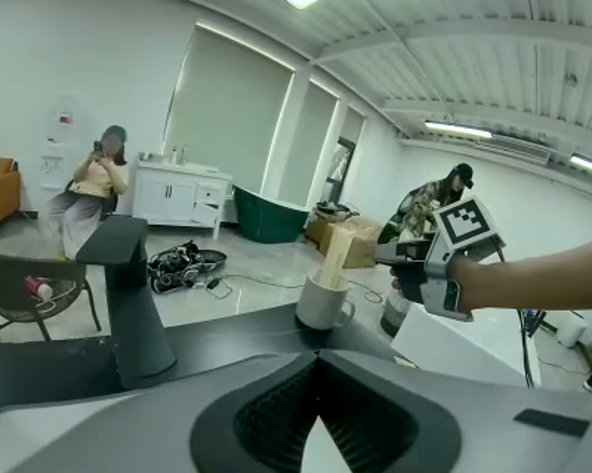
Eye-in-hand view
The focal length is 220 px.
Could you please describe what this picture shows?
A wide-angle view of a bright room shows a hand-held gripper near a light-coloured mug with pale, flat items standing in it, while one person sits on the left and another in a cap leans over in the background.

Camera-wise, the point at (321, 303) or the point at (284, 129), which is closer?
point at (321, 303)

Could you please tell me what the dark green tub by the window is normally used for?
It is normally used for bathing.

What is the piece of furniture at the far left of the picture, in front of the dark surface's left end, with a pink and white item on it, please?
A chair.

